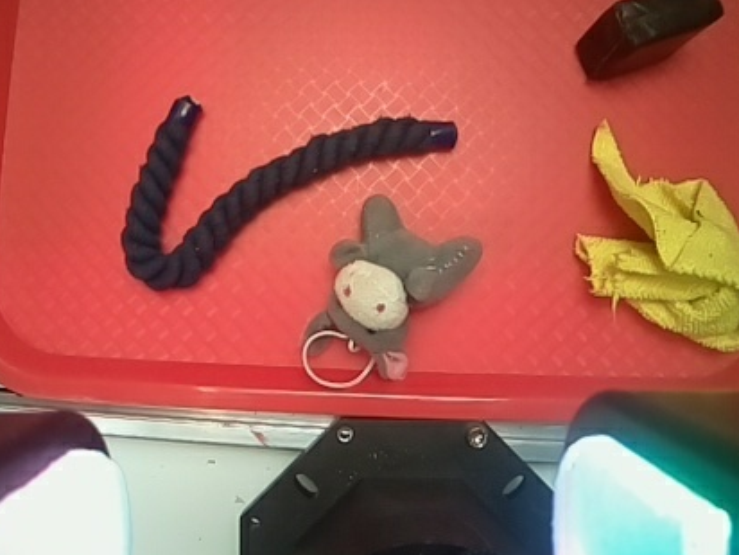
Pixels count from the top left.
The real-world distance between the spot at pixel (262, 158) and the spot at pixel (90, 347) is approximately 12.3 centimeters.
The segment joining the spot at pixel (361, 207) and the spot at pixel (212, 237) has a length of 7.2 centimeters.
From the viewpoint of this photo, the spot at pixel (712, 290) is 27.0 centimeters away.
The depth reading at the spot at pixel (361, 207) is 28.3 centimeters.
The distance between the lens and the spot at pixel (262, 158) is 28.3 centimeters.
